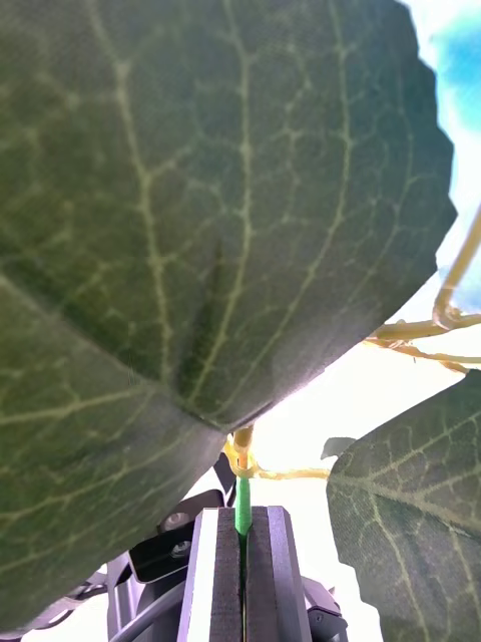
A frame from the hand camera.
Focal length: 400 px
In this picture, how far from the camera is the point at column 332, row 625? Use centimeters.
approx. 17.6 centimeters
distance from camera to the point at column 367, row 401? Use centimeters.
approx. 79.8 centimeters
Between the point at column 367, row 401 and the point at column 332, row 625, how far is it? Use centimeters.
approx. 66.2 centimeters
